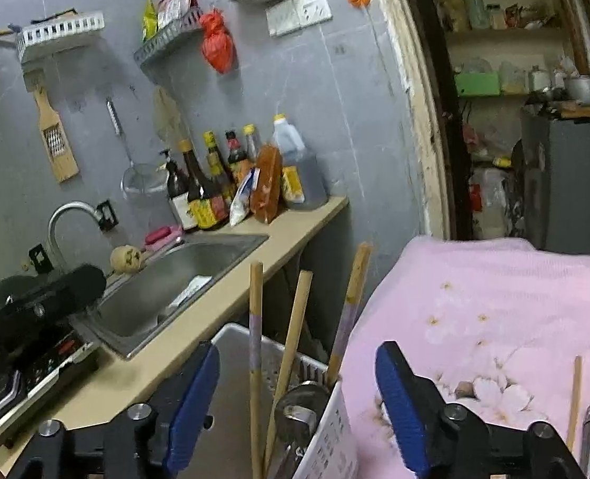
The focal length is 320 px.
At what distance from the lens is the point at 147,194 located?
3.032 ft

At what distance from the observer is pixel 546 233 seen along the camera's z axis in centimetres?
89.3

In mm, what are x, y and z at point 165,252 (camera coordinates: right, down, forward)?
(-374, 32, 885)

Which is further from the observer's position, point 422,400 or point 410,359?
point 410,359

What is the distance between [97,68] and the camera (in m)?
0.753

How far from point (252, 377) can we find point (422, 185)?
0.678 m

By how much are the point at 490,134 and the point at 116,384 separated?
80.20 inches

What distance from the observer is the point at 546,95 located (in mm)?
919

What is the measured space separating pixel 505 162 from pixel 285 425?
1.852 metres

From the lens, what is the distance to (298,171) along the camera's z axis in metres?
0.779

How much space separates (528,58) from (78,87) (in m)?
2.123

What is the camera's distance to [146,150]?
931mm

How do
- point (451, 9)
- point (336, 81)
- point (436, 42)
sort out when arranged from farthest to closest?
point (451, 9) → point (436, 42) → point (336, 81)

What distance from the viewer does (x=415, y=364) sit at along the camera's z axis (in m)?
0.322

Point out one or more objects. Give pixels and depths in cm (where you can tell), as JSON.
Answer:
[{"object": "white holder", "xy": [323, 464], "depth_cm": 15.6}, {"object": "metal ladle", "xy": [300, 411], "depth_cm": 17.3}, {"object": "metal handle", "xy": [589, 437]}]

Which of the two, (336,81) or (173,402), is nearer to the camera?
(173,402)

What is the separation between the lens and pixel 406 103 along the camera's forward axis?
659 mm

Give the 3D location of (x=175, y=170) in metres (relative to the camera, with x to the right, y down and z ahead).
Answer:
(-0.349, -0.207, 0.896)
